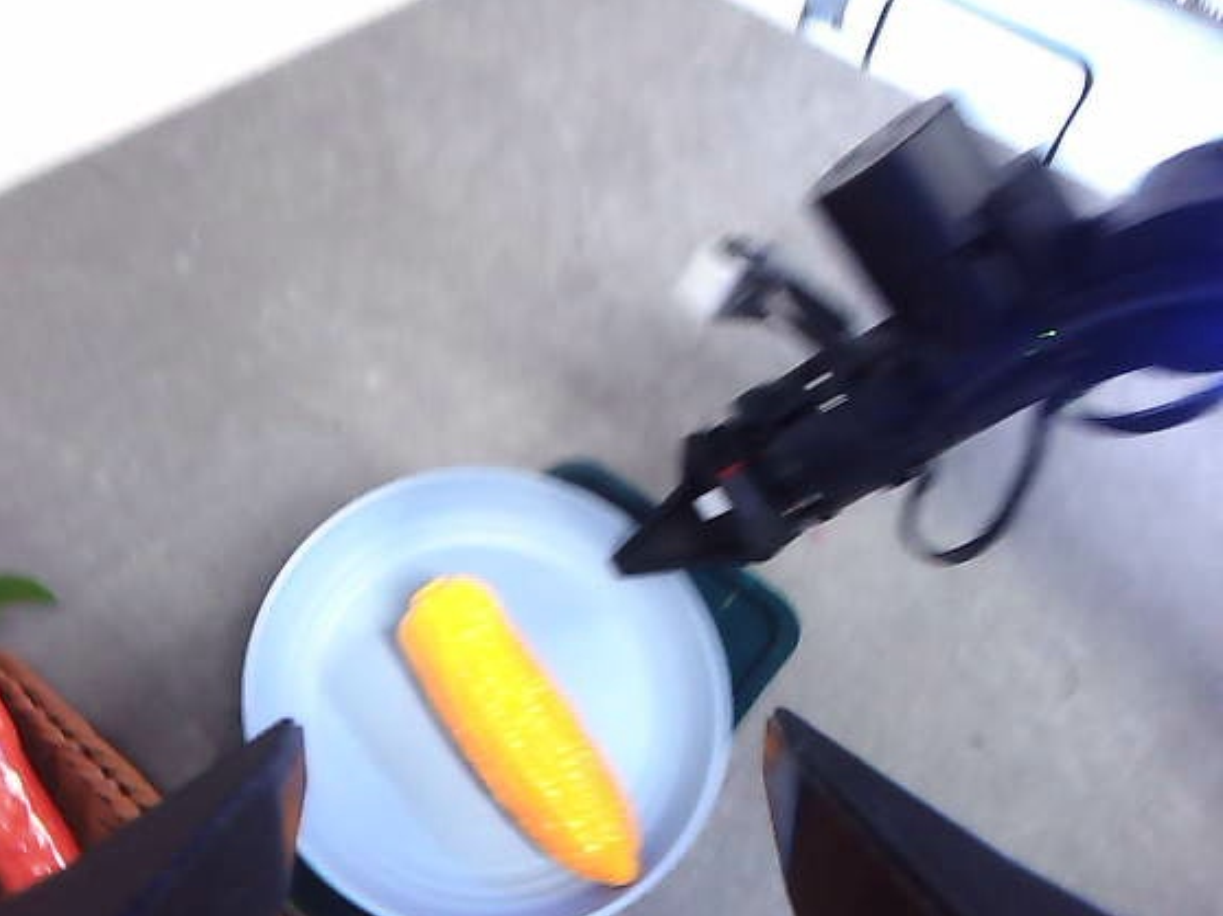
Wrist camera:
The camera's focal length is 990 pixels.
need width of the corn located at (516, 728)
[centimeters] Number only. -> 5.0
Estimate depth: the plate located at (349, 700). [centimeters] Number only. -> 46.1
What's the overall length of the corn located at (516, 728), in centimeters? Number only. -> 15.1
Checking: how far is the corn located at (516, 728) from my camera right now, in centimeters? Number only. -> 41.8
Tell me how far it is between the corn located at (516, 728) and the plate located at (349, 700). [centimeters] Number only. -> 9.0
